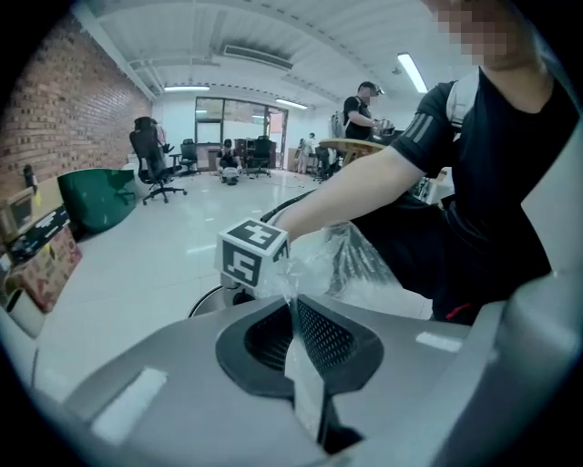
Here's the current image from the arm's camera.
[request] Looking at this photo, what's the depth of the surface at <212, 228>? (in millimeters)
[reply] 1057 mm
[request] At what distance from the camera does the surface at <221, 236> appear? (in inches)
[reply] 5.4 in
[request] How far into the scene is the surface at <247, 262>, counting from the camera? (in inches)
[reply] 5.5 in
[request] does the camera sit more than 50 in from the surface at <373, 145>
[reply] Nope
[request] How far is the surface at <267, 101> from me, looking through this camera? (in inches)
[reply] 146.7 in
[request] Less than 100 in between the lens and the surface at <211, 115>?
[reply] Nope
